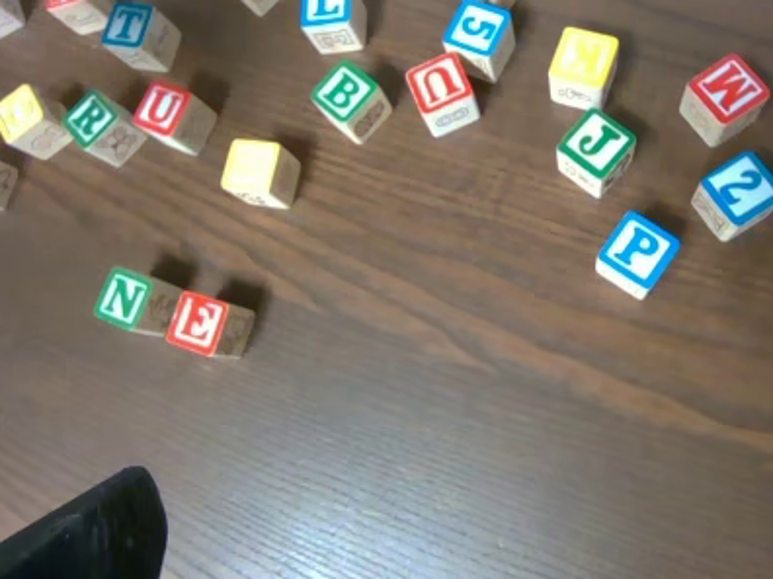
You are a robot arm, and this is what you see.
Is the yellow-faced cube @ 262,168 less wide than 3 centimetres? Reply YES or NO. NO
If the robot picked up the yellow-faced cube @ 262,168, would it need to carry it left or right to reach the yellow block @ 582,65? Right
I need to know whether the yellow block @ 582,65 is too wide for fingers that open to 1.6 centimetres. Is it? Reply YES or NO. YES
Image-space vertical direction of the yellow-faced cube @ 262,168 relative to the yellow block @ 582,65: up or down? Down
